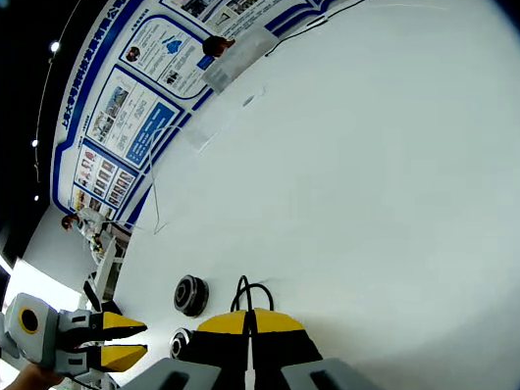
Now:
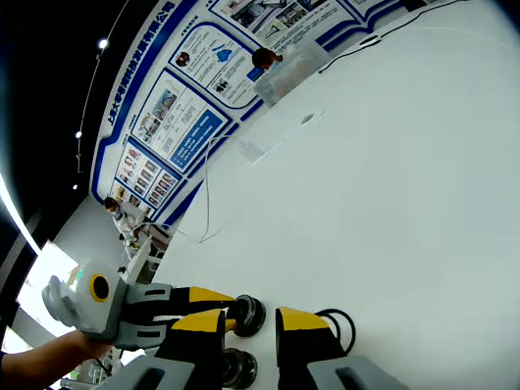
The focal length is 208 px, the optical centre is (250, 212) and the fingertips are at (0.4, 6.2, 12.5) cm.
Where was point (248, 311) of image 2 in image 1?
[190, 290]
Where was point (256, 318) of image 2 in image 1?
[199, 297]
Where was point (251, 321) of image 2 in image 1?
[194, 300]
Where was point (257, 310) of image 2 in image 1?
[199, 289]
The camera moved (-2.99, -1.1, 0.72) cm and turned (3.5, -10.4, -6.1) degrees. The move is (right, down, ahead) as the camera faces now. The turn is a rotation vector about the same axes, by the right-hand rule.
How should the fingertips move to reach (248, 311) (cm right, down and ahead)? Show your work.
Same point in image 1: (190, 290)
Lens distortion: too large to triangulate
Depth ≈ 18.3 cm
Right of the camera ≈ -0.2 cm
Down from the camera ≈ 9.4 cm
Offset = (right, down, depth) − fingertips = (-0.2, 9.4, 18.3) − (0.4, 6.2, 12.5) = (-0.6, 3.2, 5.8) cm
Between the fingers? no
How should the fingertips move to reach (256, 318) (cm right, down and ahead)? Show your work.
Same point in image 1: (199, 297)
Lens distortion: too large to triangulate
Depth ≈ 18.0 cm
Right of the camera ≈ 0.6 cm
Down from the camera ≈ 10.2 cm
Offset = (right, down, depth) − fingertips = (0.6, 10.2, 18.0) − (0.4, 6.2, 12.5) = (0.2, 4.0, 5.5) cm
Between the fingers? no
